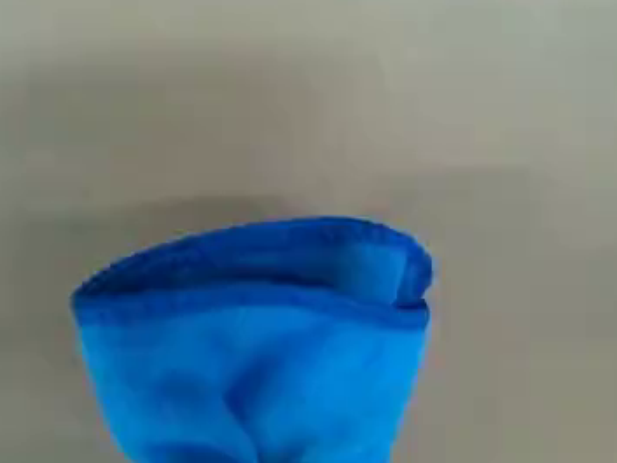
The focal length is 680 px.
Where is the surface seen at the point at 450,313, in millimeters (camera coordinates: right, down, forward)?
(57, 33, 273)

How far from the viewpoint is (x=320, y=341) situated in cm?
14.1

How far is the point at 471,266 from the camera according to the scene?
0.267 meters

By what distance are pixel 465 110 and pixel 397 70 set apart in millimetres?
29

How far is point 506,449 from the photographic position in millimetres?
291

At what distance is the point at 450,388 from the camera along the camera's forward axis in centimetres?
28.3

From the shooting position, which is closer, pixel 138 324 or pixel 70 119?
pixel 138 324

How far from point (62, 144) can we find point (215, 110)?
0.196 feet

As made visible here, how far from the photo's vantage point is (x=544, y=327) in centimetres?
27.4

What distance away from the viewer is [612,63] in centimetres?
24.5

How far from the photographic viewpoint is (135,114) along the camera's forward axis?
0.250 m

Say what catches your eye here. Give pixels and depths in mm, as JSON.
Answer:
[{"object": "blue cloth", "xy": [271, 364], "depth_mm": 138}]

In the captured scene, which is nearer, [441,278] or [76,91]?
[76,91]

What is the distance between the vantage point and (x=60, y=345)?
27.8 cm

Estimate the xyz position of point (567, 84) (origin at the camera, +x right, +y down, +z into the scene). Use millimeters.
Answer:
(91, -51, 247)

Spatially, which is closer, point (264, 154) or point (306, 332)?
point (306, 332)

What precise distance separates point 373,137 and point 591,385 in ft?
0.460

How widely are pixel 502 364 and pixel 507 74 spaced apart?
0.379 feet
